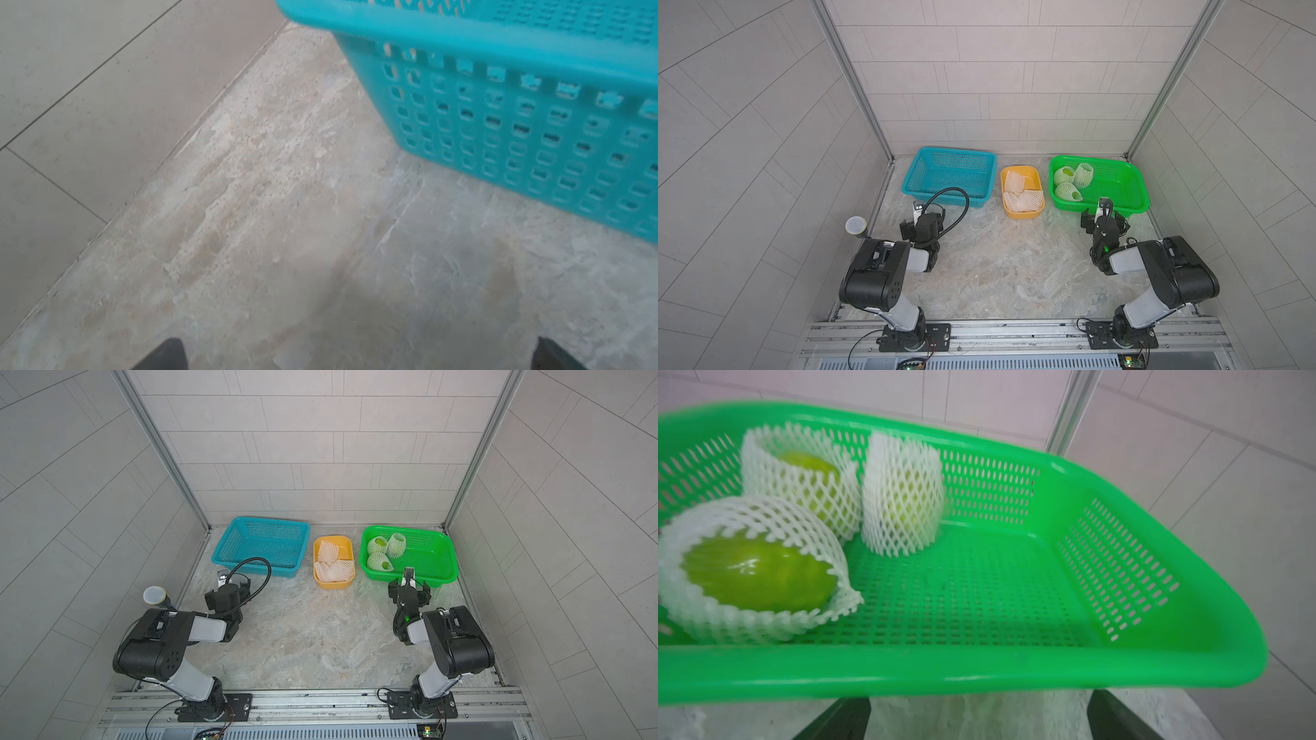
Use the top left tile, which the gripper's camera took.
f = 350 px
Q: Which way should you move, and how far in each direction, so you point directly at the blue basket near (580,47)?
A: 58 millimetres right and 68 millimetres up in the tool frame.
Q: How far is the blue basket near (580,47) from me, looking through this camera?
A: It's about 93 millimetres away.
